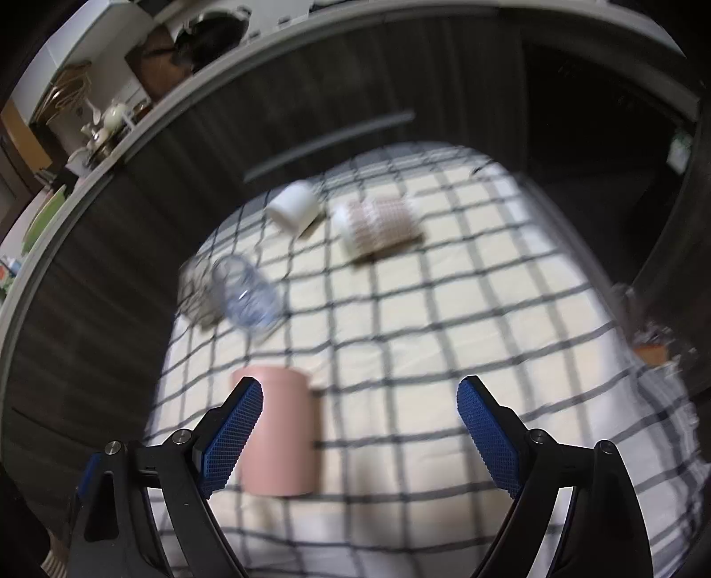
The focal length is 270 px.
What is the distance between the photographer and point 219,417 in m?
0.081

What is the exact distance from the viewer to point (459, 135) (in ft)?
2.435

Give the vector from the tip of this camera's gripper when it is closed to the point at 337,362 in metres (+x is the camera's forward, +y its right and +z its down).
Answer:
(0.140, -0.023, 0.020)

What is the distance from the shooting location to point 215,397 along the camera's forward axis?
29.1 centimetres

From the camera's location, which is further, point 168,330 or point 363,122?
point 168,330

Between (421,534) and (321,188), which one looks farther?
(321,188)

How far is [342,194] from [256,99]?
510 mm

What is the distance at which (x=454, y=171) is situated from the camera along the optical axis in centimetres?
37.2

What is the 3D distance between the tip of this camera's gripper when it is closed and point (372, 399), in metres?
0.119

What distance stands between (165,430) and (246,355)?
0.175 meters

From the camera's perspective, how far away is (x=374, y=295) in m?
0.300

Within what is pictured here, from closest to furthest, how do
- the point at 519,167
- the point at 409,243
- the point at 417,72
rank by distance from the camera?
the point at 409,243 → the point at 417,72 → the point at 519,167

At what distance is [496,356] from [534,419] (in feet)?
0.224

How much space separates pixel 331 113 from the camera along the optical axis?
663mm

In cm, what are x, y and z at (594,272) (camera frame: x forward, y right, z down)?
(60.6, 71.9, -10.0)

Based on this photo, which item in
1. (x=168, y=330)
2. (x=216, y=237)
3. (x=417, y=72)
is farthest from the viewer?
(x=168, y=330)

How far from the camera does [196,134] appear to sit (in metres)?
0.618

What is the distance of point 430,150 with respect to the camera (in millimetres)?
425

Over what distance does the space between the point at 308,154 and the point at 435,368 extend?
2.575 feet

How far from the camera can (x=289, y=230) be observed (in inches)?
15.25

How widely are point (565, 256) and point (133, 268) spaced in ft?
3.499

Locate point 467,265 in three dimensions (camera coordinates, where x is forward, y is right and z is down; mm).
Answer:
(281, 117, -44)

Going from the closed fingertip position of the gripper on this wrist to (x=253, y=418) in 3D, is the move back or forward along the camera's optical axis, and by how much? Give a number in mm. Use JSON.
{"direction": "back", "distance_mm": 29}

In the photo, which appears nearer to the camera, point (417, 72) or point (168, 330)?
point (417, 72)

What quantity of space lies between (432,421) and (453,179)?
1.092 feet

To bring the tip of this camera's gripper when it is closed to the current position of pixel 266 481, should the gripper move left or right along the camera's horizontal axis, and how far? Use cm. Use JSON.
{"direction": "left", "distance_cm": 7.0}

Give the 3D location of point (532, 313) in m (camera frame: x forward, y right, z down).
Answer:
(0.228, 0.168, 0.008)
